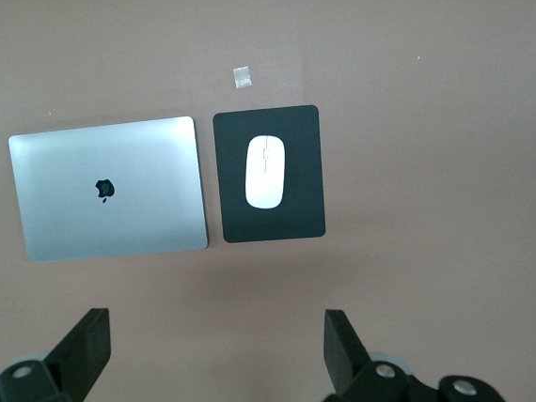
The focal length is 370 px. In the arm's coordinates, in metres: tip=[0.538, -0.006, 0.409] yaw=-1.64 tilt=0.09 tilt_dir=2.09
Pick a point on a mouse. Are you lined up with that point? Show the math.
Mouse: pixel (265, 171)
Spot straight below the gripper: (253, 185)
Gap right in the image ≈ 0.020 m
Gap up in the image ≈ 0.021 m
Image right, in the arm's axes = (cos(yaw), sin(yaw)) = (cos(-1.64), sin(-1.64)) = (-0.069, -0.998)
Image up, in the arm's axes = (-sin(yaw), cos(yaw)) = (0.998, -0.069)
Move = gap right × image right + gap up × image up = 0.020 × (-0.069, -0.998) + 0.021 × (0.998, -0.069) = (0.020, -0.021) m
New position = tip + move = (0.538, -0.006) + (0.020, -0.021) = (0.558, -0.027) m
Distance to move = √(0.020² + (-0.021)²) = 0.029 m
Lined up (within 0.02 m)? 0.029 ≥ 0.02, so no
